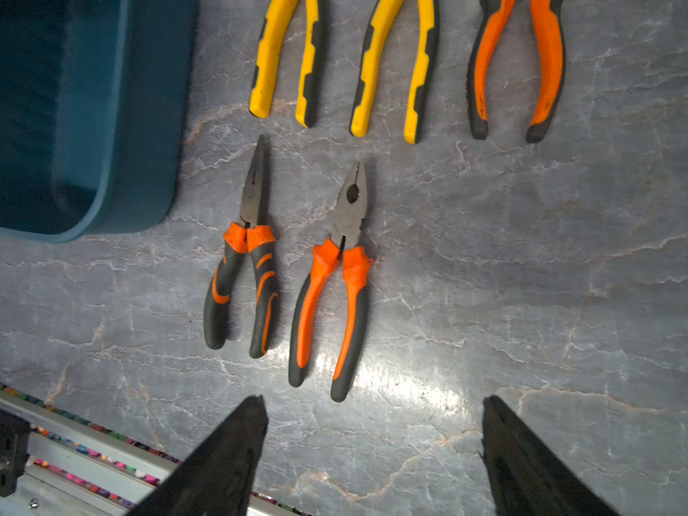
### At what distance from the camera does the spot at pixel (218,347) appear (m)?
0.244 m

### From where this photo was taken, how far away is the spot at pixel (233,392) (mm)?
256 mm

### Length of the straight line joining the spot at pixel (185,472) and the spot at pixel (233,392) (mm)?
206 mm

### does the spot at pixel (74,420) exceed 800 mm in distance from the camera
no

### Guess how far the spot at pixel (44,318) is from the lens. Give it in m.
0.320 m

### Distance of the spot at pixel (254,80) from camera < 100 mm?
no

